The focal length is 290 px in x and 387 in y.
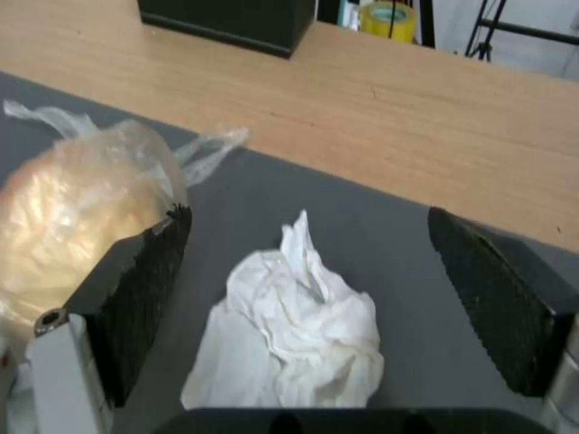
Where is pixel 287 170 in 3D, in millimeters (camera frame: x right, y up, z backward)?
(-2, 26, -225)

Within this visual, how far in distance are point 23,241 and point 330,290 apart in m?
0.133

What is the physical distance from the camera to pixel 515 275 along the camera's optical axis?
8.0 centimetres

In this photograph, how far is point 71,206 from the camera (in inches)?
4.84

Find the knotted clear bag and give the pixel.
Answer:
(78, 210)

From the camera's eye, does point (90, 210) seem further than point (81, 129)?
No

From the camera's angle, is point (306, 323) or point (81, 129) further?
point (81, 129)

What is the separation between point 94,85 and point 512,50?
274.0 cm

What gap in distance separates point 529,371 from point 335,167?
0.624 ft

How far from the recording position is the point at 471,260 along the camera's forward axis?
0.100 metres

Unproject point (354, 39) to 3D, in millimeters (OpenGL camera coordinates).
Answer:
(90, 184, -406)

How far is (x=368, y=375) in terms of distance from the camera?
125mm

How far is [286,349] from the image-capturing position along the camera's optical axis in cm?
12.9

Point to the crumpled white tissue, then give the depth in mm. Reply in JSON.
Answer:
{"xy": [290, 338], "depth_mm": 130}

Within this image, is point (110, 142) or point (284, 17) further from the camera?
point (284, 17)

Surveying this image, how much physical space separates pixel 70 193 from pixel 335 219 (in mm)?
142

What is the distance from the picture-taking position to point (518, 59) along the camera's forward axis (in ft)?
7.165

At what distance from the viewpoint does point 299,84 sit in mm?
322

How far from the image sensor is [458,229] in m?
0.108
